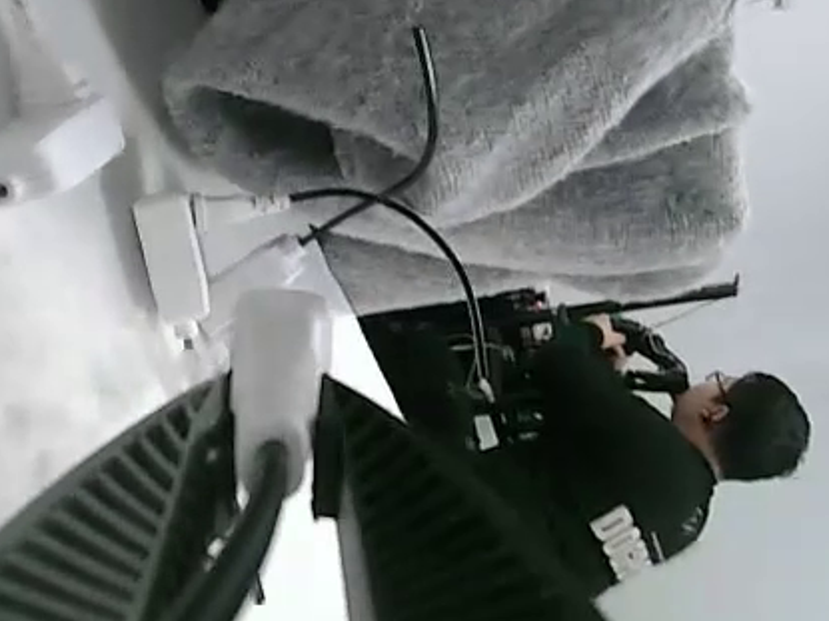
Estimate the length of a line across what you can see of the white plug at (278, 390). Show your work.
Physical span: about 1.2 cm
Edge pixels: (229, 388), (317, 392)
Apparent span = sqrt((317 - 229)^2 + (392 - 388)^2) = 88 px
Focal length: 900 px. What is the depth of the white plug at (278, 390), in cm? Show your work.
Distance from the camera = focal length * physical span / apparent span = 900 * 1.2 / 88 = 12.3 cm
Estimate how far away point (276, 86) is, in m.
0.31
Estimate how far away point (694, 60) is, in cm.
32.6
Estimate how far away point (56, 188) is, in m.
0.25
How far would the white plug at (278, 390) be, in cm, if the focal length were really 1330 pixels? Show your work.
Distance from the camera = focal length * physical span / apparent span = 1330 * 1.2 / 88 = 18.1 cm
